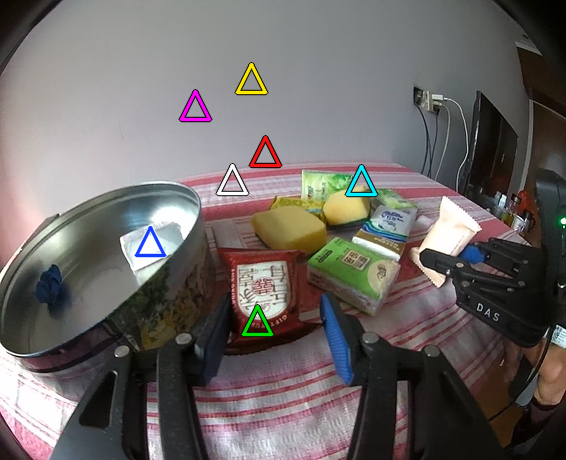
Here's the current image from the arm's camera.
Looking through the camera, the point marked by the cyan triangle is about 42.9 centimeters away.
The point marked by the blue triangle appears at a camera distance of 18.2 centimeters.
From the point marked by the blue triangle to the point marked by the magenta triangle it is 35.9 centimeters.
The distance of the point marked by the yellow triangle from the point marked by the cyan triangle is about 33.3 centimeters.
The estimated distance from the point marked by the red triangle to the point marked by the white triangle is 12.9 centimeters.
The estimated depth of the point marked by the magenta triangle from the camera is 37.8 centimeters.
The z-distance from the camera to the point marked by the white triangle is 42.5 centimeters.
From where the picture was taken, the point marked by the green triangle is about 9.4 centimeters away.
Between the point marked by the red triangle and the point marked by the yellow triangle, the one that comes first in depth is the point marked by the yellow triangle.
